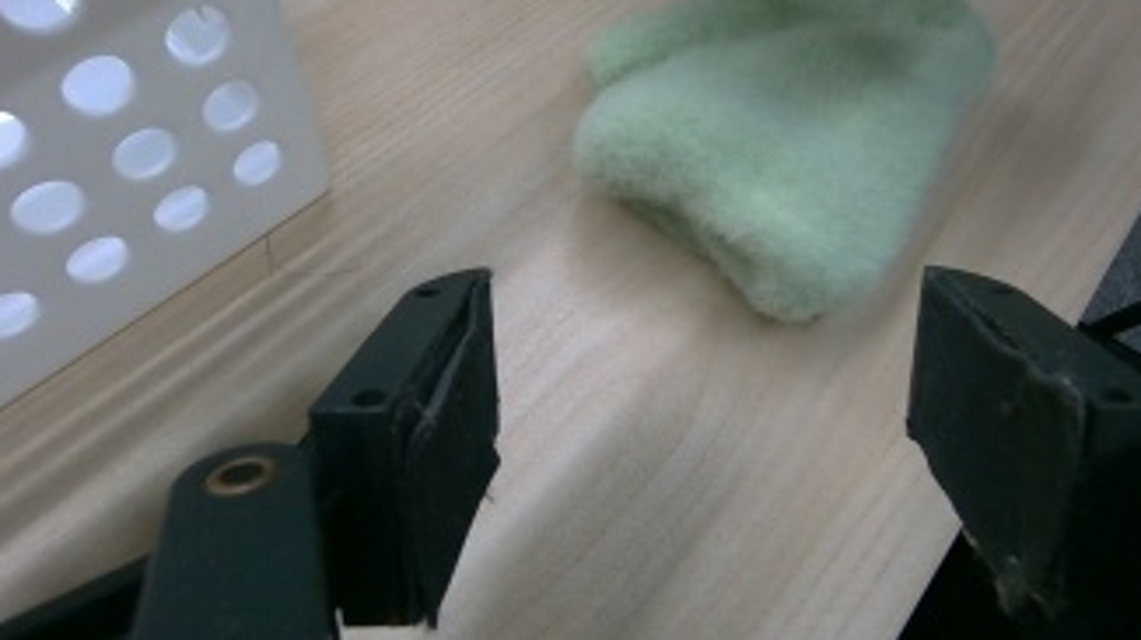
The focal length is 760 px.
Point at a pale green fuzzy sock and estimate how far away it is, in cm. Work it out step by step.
Position in the image: (789, 85)
Opposite edges: (669, 7), (921, 201)
Size in pixels = √((921 - 669)² + (201 - 7)²) = 318 px
Real size ≈ 7.6 cm
Depth = focal length × real size / size in pixels = 760 × 7.6 / 318 = 18.2 cm
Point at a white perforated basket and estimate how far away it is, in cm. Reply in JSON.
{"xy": [113, 145], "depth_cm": 11.3}
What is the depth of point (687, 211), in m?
0.153
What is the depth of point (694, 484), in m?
0.139
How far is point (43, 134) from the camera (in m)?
0.103
